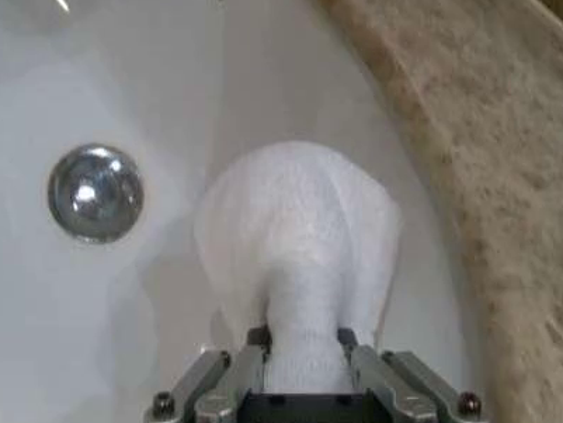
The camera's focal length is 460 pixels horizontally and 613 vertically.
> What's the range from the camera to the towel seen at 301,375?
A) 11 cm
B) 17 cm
B) 17 cm
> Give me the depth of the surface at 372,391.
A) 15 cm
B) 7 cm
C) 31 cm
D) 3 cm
A) 15 cm
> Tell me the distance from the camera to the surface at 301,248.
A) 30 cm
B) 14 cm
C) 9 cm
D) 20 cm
D) 20 cm
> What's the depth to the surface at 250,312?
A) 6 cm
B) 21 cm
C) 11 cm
B) 21 cm
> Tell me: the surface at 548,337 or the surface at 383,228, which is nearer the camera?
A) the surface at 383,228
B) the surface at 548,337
B) the surface at 548,337
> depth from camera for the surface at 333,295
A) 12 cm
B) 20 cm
B) 20 cm
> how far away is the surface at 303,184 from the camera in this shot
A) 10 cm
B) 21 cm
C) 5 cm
B) 21 cm
